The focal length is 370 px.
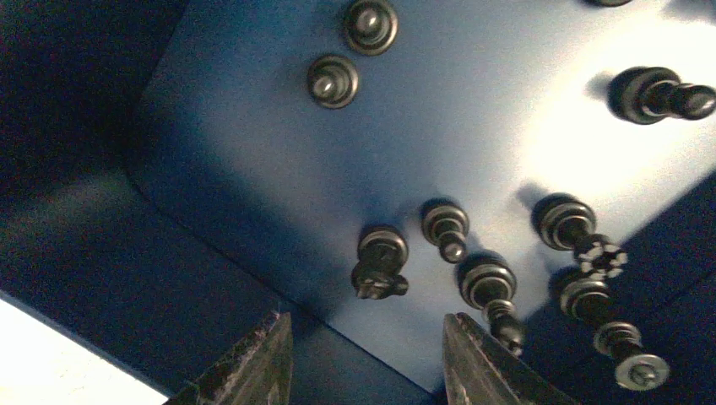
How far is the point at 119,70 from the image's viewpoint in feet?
0.32

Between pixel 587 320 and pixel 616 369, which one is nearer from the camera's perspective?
pixel 616 369

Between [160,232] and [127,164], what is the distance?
0.03 m

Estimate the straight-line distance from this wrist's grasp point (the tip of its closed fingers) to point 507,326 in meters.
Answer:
0.04

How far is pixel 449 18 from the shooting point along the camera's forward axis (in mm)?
103

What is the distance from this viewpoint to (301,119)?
11.7 centimetres

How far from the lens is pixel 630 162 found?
0.369 ft

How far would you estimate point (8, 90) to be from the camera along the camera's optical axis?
0.229ft

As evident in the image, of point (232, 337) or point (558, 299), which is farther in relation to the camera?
point (558, 299)

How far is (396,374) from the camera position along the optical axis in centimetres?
15.0

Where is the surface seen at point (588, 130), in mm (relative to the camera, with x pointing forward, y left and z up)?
(110, -70, 22)

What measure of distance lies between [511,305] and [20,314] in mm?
206

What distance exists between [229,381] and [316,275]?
7.8 cm

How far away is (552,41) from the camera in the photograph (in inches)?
4.03

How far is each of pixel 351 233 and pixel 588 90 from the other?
0.282ft

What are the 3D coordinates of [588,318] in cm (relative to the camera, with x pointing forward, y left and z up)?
(11.7, -7.4, -3.8)

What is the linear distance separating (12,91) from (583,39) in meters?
0.14

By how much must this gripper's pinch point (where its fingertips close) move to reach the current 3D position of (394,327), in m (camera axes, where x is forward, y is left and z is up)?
(0.048, -0.012, -0.015)

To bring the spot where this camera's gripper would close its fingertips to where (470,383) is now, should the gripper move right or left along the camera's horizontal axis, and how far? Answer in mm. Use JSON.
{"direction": "right", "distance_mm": 20}

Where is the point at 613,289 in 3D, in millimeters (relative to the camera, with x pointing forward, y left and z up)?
(129, -90, -32)

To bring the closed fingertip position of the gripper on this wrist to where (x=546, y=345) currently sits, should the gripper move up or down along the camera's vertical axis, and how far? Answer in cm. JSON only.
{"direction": "down", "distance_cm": 2.1}

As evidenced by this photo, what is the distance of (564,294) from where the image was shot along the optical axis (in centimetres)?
12.4

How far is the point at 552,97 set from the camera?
10.8 centimetres

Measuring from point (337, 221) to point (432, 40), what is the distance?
2.57 inches
